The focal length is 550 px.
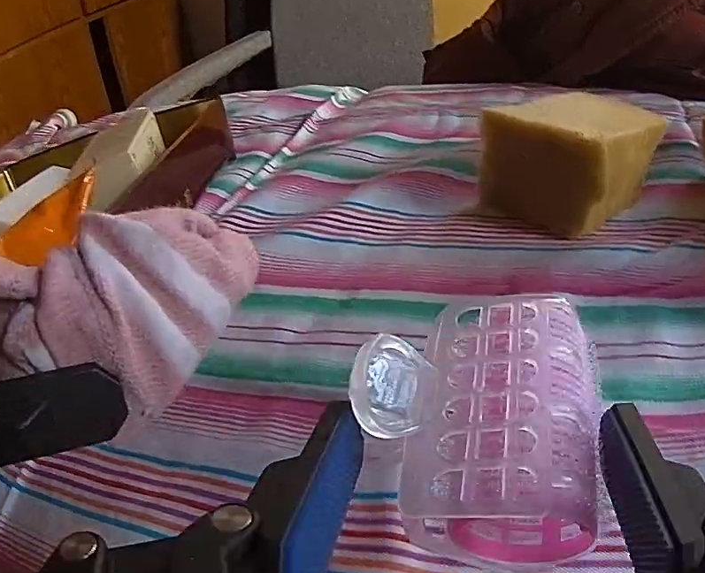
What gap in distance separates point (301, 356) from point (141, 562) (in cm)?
15.6

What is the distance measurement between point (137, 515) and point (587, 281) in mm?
217

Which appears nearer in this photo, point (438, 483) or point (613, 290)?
point (438, 483)

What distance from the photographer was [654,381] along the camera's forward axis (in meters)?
0.18

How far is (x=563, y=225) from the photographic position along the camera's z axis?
10.43 inches

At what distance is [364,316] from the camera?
245mm

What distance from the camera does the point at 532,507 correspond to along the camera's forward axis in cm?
9.2

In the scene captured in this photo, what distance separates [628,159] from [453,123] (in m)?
0.19

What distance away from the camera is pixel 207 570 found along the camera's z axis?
0.07 m

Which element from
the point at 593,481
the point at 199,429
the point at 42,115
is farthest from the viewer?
the point at 42,115

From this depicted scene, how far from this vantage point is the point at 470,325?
13.3 centimetres

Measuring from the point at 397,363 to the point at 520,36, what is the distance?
0.48m

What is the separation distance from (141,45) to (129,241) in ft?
4.84

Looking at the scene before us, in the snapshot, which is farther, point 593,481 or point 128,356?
point 128,356

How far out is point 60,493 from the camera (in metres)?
0.19

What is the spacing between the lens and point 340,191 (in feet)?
1.14

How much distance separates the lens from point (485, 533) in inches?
4.22

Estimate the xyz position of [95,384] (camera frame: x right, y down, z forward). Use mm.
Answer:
(-60, 22, 114)

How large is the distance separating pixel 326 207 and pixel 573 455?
241mm

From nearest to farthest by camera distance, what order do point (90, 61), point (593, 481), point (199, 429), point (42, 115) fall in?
point (593, 481) < point (199, 429) < point (42, 115) < point (90, 61)

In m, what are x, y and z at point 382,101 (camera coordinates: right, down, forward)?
(0.023, -0.169, 0.479)

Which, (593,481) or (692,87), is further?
(692,87)

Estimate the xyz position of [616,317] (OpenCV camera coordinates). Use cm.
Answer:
(11.2, 1.4, 21.3)
